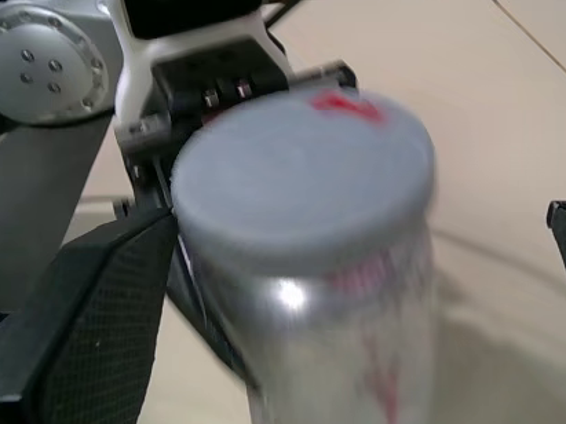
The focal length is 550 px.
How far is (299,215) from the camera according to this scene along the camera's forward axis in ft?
0.296

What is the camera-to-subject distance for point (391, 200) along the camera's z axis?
90 millimetres

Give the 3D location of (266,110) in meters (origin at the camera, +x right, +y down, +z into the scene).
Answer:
(-0.004, -0.022, 0.115)

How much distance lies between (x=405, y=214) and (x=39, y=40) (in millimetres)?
197

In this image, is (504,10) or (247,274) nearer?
(247,274)

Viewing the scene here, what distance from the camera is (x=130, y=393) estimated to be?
7.9 centimetres

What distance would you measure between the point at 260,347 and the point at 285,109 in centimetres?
4.9

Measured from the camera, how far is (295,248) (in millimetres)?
87

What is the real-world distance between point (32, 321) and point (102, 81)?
200 millimetres

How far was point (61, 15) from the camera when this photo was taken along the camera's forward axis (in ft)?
0.730

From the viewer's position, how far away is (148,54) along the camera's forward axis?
0.548ft

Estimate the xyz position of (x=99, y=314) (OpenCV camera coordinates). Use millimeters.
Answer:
(-23, 13, 71)

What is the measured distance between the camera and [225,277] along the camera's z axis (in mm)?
98

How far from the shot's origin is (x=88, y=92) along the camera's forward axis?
9.75 inches

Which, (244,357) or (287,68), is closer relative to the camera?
(244,357)

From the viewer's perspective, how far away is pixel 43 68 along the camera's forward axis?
23.6cm

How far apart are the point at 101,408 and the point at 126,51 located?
12.6 centimetres

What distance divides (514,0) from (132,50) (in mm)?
523

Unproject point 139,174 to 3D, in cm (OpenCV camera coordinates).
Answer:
(-4.1, -1.1, 15.7)

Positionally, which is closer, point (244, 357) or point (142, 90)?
point (244, 357)

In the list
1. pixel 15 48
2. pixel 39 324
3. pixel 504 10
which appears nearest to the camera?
pixel 39 324

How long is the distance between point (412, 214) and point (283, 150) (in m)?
0.028

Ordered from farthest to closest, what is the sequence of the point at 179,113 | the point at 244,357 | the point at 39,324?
the point at 179,113 > the point at 244,357 > the point at 39,324
